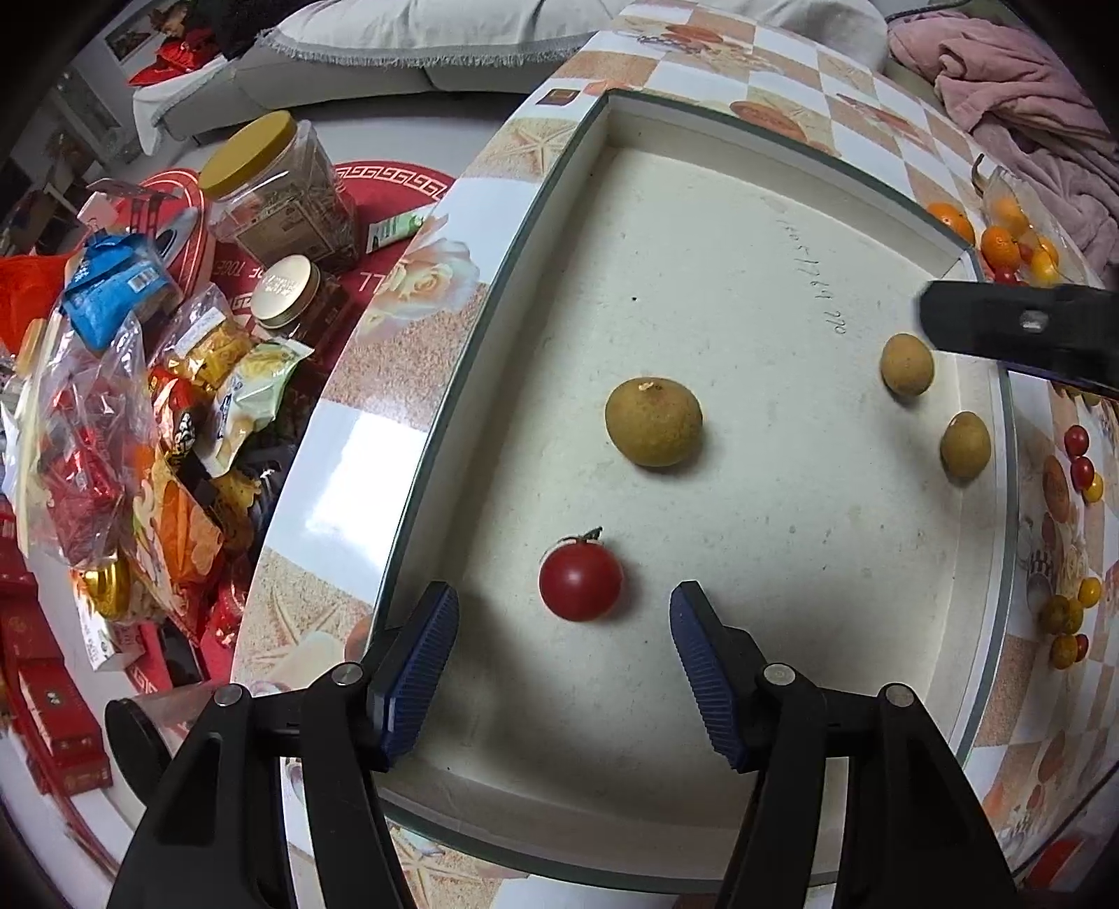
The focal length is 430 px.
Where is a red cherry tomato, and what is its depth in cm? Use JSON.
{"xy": [581, 582], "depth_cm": 11.3}
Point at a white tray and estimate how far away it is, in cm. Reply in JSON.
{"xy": [735, 175], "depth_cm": 16.3}
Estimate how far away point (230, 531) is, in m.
0.272
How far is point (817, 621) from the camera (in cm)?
12.3
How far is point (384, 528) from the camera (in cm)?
13.7
